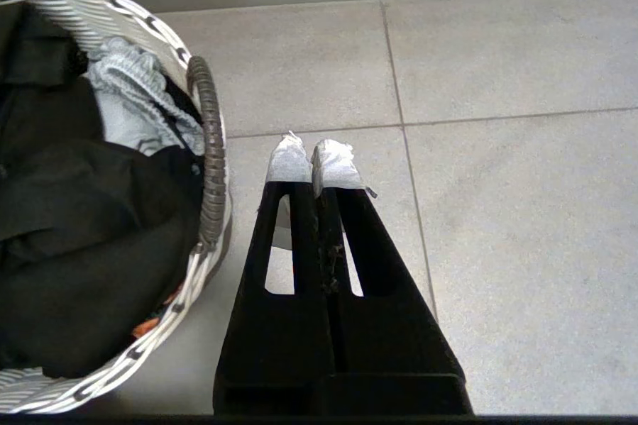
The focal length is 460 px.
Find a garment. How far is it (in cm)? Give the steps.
Location: (150, 125)
Edges: (104, 130), (166, 90)
Size in the image = √((166 − 104)² + (130 − 90)²) = 74 px
True size ≈ 6.8 cm
Depth = focal length × true size ÷ size in the image = 460 × 6.8 ÷ 74 = 42.3 cm
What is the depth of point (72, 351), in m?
0.296
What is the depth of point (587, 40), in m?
0.729
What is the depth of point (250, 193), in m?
0.659
